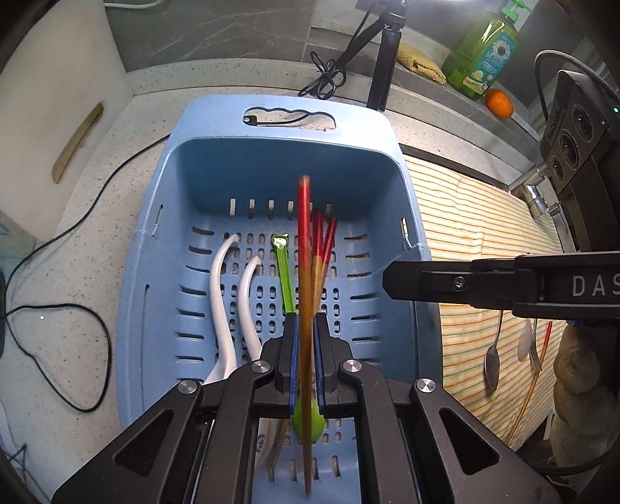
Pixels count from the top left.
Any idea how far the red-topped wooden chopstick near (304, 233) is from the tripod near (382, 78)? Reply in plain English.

The actual distance between the red-topped wooden chopstick near (304, 233) and the tripod near (382, 78) is close to 0.259 metres.

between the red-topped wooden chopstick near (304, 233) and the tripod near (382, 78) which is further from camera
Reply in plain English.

Of the two, the red-topped wooden chopstick near (304, 233) and the tripod near (382, 78), the farther is the tripod.

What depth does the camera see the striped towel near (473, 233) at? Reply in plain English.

Looking through the camera, the striped towel near (473, 233) is about 0.229 metres away.

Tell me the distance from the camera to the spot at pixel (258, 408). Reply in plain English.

The camera's distance to the spot at pixel (258, 408) comes out to 0.065 metres.

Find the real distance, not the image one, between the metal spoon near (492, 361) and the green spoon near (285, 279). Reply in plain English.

Going straight from the metal spoon near (492, 361) to the green spoon near (285, 279) covers 0.233 metres.

